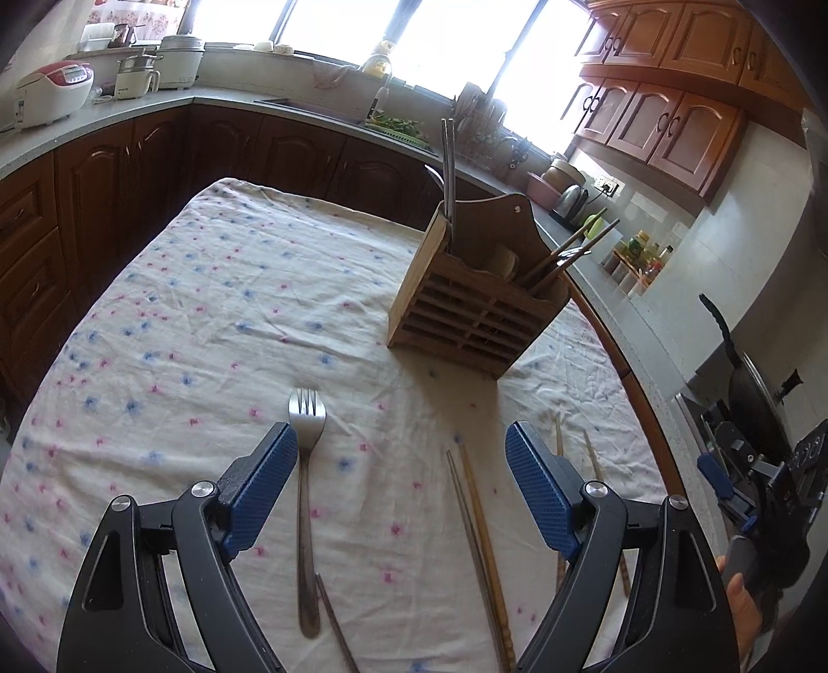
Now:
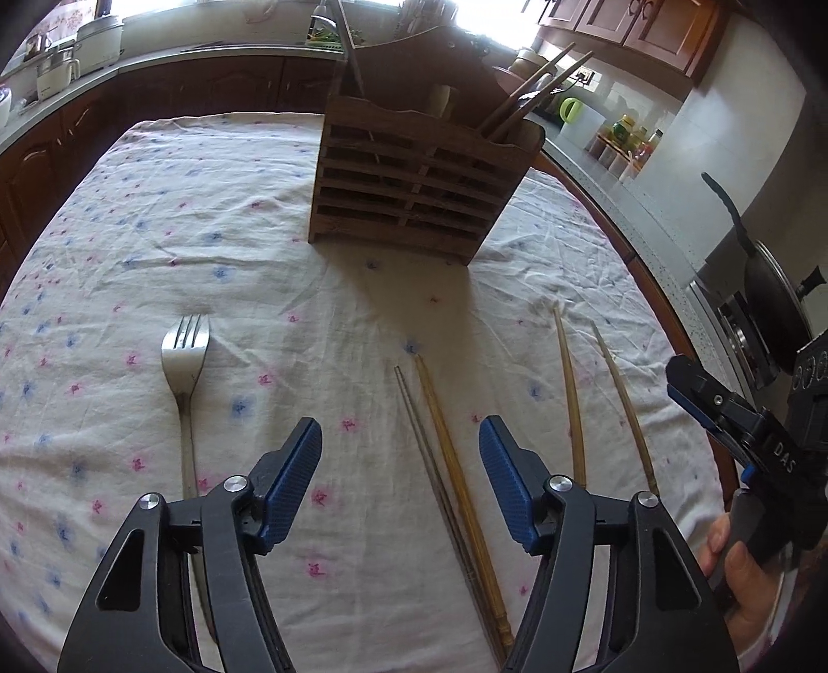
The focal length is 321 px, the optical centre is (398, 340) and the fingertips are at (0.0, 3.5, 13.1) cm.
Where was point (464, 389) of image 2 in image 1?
[489, 470]
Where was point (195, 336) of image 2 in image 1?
[314, 407]
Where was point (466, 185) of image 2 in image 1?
[510, 326]
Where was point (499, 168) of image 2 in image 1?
[534, 316]
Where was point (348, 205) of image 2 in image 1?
[425, 328]
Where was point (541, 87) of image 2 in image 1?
[576, 247]
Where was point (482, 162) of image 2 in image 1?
[524, 312]
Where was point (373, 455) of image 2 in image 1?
[431, 506]
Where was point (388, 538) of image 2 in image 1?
[436, 561]
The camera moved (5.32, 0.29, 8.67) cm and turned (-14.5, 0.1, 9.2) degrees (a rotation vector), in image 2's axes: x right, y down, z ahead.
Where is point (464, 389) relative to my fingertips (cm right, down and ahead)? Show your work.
Match in image 1: (489, 470)
Lens distortion: too large to triangulate
Estimated depth ≈ 19.8 cm
Right of the camera ≈ 4.2 cm
Down from the camera ≈ 3.1 cm
From the fingertips = (right, down, depth) - fingertips = (4.2, 3.1, 19.8) - (0.0, 3.5, 13.1) = (4.2, -0.4, 6.7) cm
Would closing now pinch that exact spot? no
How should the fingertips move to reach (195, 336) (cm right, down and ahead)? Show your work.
Match in image 1: (314, 407)
Lens distortion: too large to triangulate
Estimated depth ≈ 15.4 cm
Right of the camera ≈ -11.4 cm
Down from the camera ≈ -0.2 cm
From the fingertips = (right, down, depth) - fingertips = (-11.4, -0.2, 15.4) - (0.0, 3.5, 13.1) = (-11.4, -3.7, 2.3) cm
Would closing now pinch that exact spot? no
